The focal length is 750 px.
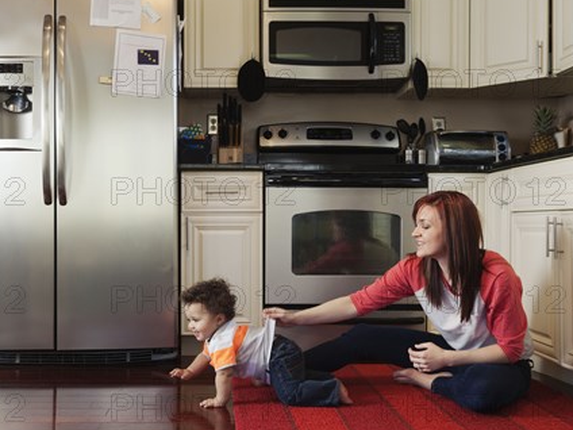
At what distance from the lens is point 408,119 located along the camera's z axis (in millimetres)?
3970

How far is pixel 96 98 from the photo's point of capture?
10.4 feet

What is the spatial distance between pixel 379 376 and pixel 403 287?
0.46 meters

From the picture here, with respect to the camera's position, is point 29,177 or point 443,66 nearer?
point 29,177

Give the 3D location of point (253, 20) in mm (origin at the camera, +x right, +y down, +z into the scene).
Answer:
(-160, -930, 3611)

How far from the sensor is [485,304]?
2.38 m

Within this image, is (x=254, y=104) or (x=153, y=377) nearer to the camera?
(x=153, y=377)

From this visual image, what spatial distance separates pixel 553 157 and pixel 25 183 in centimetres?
210

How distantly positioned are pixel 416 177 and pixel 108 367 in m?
1.59

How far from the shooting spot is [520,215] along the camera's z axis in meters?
3.03

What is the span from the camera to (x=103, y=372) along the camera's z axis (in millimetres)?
3027

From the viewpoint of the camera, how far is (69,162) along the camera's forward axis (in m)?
3.14

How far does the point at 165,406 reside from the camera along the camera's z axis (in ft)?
7.87

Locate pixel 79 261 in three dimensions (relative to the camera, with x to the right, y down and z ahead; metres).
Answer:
(-0.88, 0.20, 3.14)

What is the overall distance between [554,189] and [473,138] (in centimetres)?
84

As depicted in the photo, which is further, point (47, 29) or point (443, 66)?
point (443, 66)

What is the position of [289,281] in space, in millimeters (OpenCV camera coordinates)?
(15, 298, 3346)

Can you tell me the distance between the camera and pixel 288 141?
3.63 m

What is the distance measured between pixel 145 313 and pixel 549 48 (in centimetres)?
214

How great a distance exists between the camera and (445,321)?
8.15 ft

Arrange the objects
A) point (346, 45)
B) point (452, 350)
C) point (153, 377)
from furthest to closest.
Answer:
point (346, 45)
point (153, 377)
point (452, 350)

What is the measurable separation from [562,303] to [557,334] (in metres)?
0.12

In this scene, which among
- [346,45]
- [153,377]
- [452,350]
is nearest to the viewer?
[452,350]
